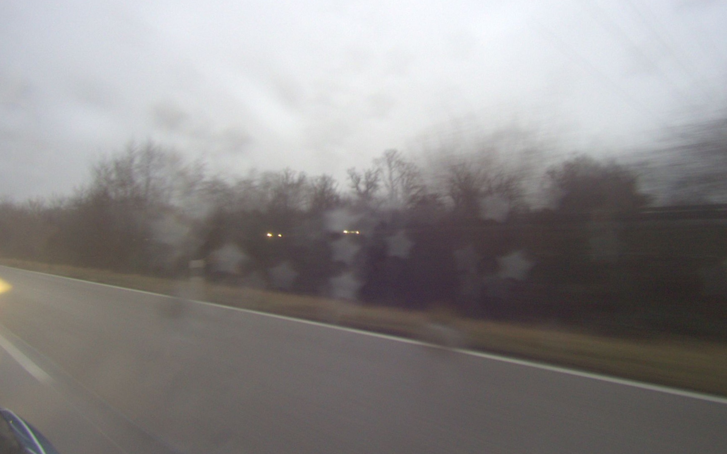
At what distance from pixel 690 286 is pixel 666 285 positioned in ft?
1.82

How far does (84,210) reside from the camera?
3309 cm

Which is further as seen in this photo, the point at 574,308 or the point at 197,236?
the point at 197,236

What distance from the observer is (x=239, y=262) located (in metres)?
17.8

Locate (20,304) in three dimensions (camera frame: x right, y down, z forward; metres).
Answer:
(-8.49, 1.87, 10.54)

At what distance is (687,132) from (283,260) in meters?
12.5

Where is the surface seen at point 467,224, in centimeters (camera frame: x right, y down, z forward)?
(293, -6, 1175)

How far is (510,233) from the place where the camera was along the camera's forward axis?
34.3 feet

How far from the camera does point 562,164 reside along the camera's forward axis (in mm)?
12250

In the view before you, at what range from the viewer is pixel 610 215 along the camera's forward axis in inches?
398

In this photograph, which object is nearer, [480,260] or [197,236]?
[480,260]

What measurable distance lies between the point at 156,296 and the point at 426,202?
848 cm

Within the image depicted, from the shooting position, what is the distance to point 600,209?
33.8ft

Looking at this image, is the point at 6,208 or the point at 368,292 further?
the point at 6,208

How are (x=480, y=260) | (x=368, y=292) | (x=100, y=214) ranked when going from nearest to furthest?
(x=480, y=260) → (x=368, y=292) → (x=100, y=214)

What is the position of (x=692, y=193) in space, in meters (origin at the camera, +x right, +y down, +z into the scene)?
(7.03, -0.69, 8.89)

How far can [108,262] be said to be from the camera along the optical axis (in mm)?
27592

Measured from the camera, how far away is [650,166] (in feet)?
31.9

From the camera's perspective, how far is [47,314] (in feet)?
29.0

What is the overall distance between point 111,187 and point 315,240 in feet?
70.1

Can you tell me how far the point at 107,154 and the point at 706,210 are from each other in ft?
114

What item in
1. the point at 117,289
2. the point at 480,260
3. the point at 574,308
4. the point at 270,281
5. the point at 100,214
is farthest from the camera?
the point at 100,214

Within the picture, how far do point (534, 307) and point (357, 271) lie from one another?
572 centimetres
